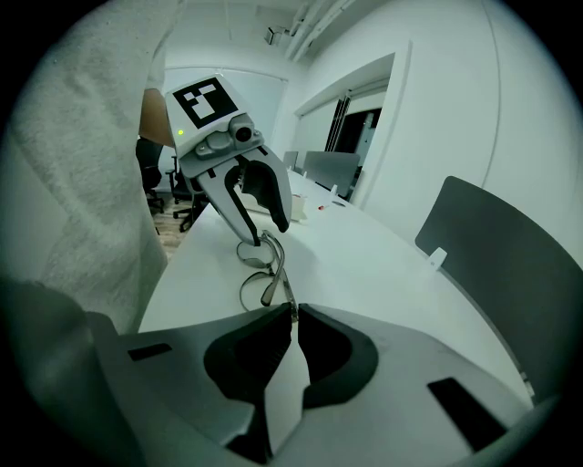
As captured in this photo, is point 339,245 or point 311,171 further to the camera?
point 311,171

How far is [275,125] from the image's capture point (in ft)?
6.876

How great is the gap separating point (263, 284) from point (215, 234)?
12.0 centimetres

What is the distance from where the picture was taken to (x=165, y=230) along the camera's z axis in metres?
1.212

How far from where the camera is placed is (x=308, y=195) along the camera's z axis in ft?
1.958

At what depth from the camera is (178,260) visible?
141mm

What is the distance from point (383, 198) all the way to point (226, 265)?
2.341 ft

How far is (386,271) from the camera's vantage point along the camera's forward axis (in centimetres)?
23.0

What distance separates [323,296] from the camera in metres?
0.154

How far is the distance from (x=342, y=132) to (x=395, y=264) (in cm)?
146.0

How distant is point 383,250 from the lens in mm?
302

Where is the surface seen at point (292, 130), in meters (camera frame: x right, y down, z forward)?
(-0.013, -1.925, 2.215)

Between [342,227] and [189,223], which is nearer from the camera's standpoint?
[342,227]

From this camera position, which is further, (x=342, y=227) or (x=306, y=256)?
(x=342, y=227)

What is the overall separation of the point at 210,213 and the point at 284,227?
0.184 metres

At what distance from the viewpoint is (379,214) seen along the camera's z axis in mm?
619

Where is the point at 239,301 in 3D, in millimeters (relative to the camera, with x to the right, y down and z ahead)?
(-54, 67, 125)
